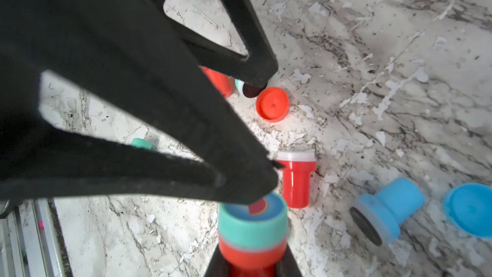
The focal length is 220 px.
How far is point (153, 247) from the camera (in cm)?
18.8
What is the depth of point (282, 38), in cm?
19.4
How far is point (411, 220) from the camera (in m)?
0.133
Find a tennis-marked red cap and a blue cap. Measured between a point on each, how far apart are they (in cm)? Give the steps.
Tennis-marked red cap: at (271, 102), depth ~ 17.8 cm
Blue cap: at (476, 208), depth ~ 12.3 cm
Difference in the image plane ~ 12.5 cm
Depth difference = 17.8 - 12.3 = 5.5 cm
Straight-line distance = sqrt(difference in the image plane**2 + depth difference**2) = sqrt(12.5**2 + 5.5**2) = 13.7 cm
